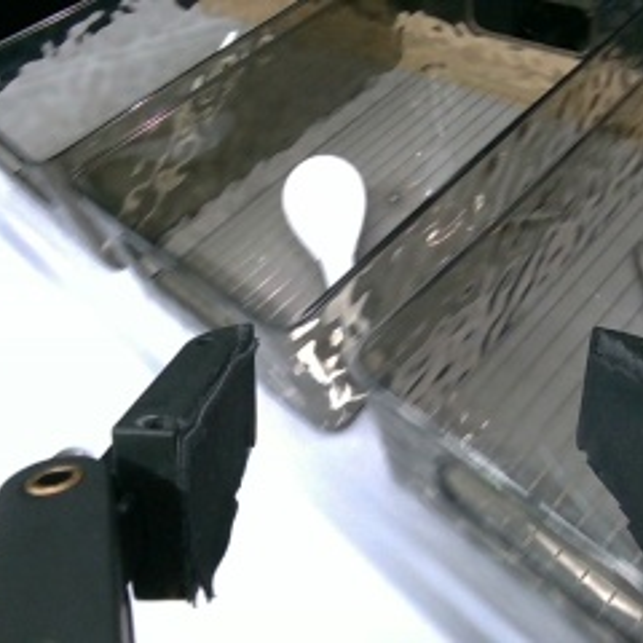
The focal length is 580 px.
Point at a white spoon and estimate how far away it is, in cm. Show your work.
Pixel: (325, 188)
Edge pixels: (298, 235), (366, 192)
Span in the image = √((366 - 298)² + (235 - 192)²) = 80 px
Physical span ≈ 4.3 cm
Distance = focal length × physical span / span in the image = 580 × 4.3 / 80 = 31.2 cm
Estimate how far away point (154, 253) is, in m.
0.23
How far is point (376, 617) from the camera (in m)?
0.20
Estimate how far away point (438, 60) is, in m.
0.39
